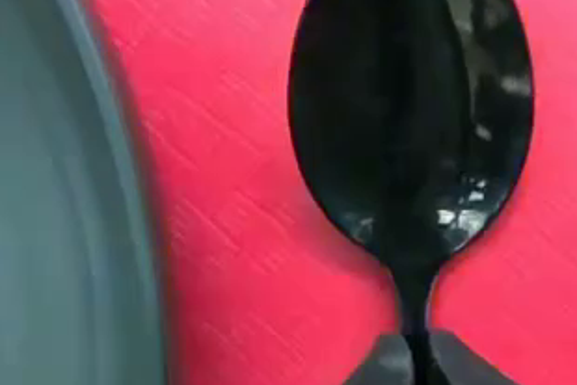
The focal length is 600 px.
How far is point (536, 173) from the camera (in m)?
0.109
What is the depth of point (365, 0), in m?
0.102
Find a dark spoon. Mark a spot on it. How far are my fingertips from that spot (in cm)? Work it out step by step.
Where the fingertips would meet: pixel (414, 357), depth ≈ 10.9 cm
Dark spoon: pixel (410, 79), depth ≈ 10.3 cm
Ahead = object depth - fingertip depth = 10.3 - 10.9 = -0.6 cm
Right of the fingertips ≈ -0.1 cm
Down from the fingertips ≈ -4.9 cm
Straight-line distance = √(ahead² + right² + down²) = √((-0.6)² + (-0.1)² + (-4.9)²) = 4.9 cm
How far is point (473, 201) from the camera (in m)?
0.105
